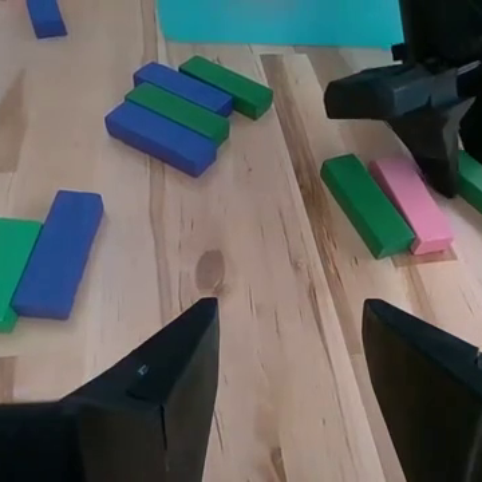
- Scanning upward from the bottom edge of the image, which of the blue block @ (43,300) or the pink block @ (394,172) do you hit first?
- The blue block
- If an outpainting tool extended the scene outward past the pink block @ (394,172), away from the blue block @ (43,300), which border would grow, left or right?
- Right
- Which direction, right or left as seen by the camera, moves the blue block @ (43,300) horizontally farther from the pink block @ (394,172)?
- Left
